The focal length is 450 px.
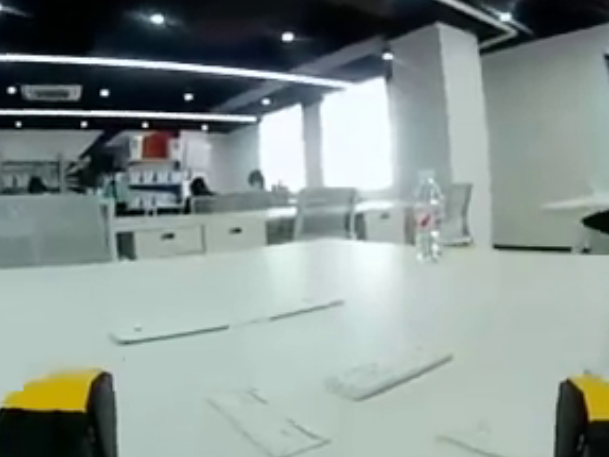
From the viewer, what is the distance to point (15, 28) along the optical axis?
371.5 cm

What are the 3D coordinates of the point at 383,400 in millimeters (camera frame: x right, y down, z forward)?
(55, 125, 305)

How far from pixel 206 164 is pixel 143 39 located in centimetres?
210.3

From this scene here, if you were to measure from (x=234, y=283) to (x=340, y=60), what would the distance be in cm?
499.1

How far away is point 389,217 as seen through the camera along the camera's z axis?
3.319m

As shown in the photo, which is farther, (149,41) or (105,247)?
(149,41)

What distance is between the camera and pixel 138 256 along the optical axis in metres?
2.281

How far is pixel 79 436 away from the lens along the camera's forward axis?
77 millimetres

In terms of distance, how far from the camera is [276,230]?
2876mm

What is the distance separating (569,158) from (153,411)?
5.097 meters

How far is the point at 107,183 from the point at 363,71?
3.714 meters

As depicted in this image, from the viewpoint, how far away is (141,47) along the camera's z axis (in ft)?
15.332

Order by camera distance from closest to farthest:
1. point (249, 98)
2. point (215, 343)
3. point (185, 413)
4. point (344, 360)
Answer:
point (185, 413)
point (344, 360)
point (215, 343)
point (249, 98)

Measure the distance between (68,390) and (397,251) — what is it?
991mm

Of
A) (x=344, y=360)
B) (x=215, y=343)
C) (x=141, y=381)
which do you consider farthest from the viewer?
(x=215, y=343)

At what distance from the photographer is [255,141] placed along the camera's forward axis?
234.41 inches

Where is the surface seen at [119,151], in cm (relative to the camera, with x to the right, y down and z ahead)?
(-253.1, -98.0, 570.5)

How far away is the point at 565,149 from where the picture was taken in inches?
170.59

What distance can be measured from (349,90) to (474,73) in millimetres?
2178

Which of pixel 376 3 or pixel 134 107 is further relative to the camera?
pixel 134 107

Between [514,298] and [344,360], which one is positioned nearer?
[344,360]

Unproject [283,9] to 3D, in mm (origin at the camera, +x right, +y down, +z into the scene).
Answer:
(-225, -2129, 4031)

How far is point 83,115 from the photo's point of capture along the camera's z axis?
5.848 m
